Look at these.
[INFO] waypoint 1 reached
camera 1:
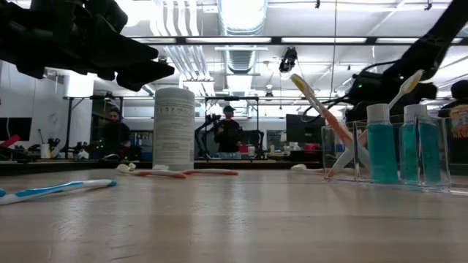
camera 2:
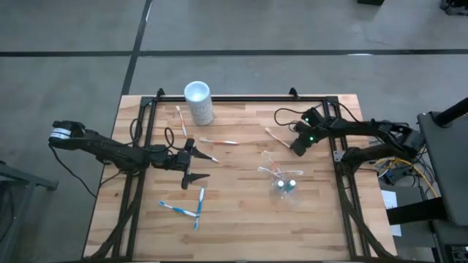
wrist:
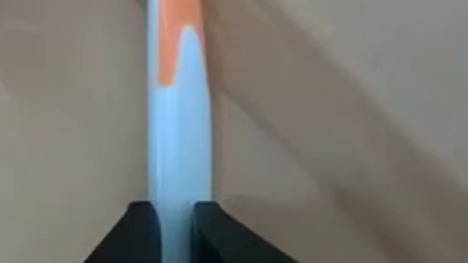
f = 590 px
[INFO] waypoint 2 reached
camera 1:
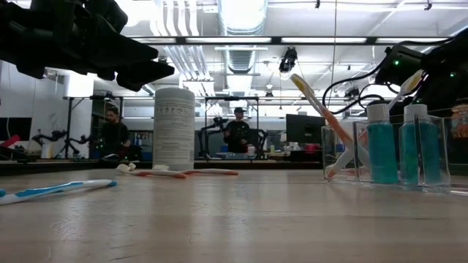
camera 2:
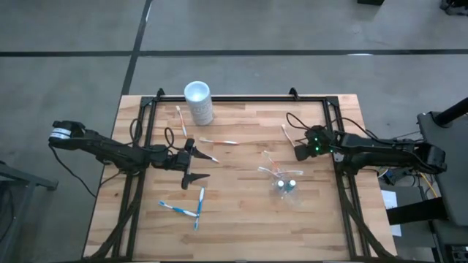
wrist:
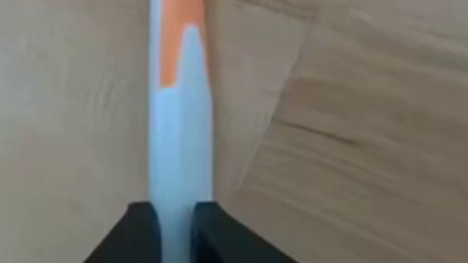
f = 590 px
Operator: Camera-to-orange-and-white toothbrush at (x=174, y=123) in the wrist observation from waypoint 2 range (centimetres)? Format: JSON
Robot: {"result_cm": 11.0}
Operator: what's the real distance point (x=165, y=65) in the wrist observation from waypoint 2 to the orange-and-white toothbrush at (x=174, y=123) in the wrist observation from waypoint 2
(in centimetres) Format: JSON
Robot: {"result_cm": 1.1}
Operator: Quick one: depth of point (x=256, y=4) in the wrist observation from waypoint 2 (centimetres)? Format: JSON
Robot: {"result_cm": 11.1}
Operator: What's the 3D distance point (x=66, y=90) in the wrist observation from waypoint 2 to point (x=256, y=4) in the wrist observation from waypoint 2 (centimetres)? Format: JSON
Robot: {"result_cm": 4.1}
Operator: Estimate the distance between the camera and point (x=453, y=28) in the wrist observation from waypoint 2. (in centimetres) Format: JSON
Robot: {"result_cm": 10.5}
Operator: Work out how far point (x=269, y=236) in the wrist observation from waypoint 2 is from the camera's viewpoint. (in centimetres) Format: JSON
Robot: {"result_cm": 11.0}
